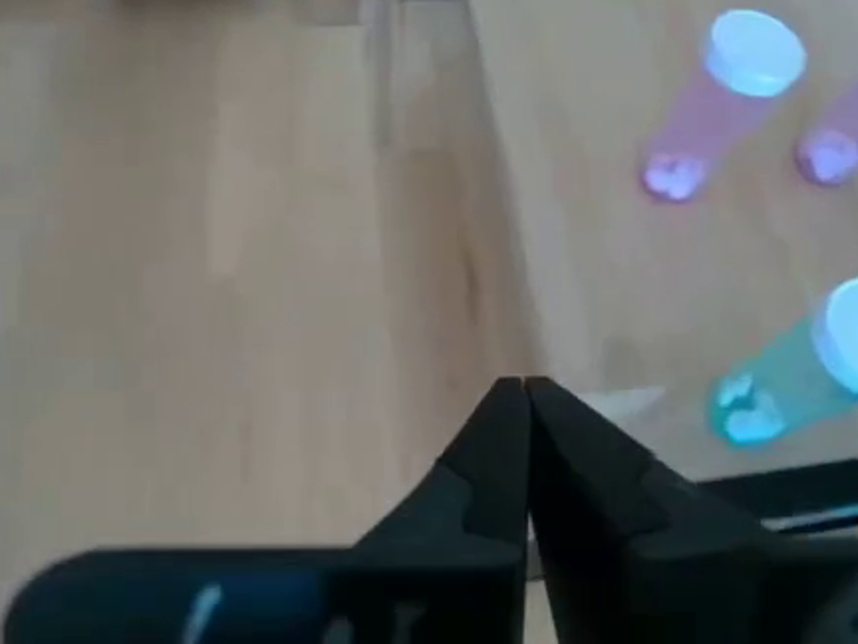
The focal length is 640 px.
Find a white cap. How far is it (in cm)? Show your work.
Pixel: (755, 56)
Edge pixels: (707, 44), (804, 63)
Apparent size = √((804 − 707)² + (63 − 44)²) = 99 px
Real size ≈ 2.7 cm
Depth = focal length × real size ÷ apparent size = 640 × 2.7 ÷ 99 = 17.5 cm
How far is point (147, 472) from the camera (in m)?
0.302
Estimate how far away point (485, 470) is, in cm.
7.1
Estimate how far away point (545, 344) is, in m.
0.196
